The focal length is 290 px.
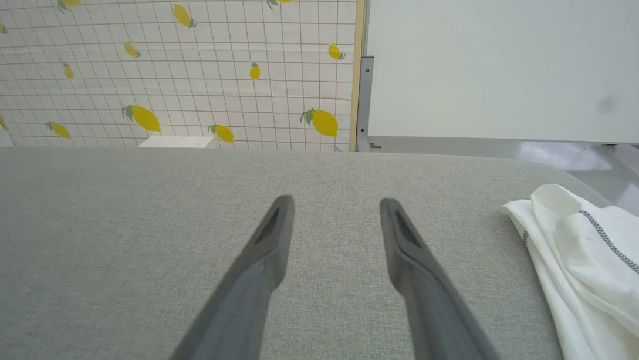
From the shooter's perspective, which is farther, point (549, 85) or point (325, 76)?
point (549, 85)

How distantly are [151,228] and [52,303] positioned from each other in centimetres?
8.7

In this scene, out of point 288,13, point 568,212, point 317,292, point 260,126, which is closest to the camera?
point 317,292

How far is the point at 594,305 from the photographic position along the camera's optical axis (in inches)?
8.51

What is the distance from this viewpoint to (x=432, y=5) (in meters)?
0.85

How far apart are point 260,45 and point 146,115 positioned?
462mm

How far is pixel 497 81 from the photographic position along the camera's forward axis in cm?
96.7

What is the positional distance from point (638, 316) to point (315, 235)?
26.3 centimetres

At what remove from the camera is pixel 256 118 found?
0.93 metres

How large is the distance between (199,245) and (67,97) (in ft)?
3.44

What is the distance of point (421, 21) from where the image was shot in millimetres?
880

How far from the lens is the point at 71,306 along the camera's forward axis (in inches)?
8.01

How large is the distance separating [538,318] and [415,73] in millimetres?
910

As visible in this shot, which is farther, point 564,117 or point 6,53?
point 564,117

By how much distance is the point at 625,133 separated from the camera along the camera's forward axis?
3.387 ft

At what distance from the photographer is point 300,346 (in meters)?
0.18

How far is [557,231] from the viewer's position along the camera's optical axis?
0.796 ft

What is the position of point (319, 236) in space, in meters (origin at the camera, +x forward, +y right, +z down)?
(0.259, 0.000, 0.051)

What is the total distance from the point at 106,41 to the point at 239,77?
0.40m

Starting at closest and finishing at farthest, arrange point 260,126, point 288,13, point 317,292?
point 317,292, point 288,13, point 260,126

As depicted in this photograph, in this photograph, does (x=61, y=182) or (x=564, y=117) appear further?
(x=564, y=117)

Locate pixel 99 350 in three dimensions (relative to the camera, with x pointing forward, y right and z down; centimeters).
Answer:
(17.9, -14.0, 10.8)

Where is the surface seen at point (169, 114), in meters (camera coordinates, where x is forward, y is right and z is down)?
(0.940, -0.489, -0.215)
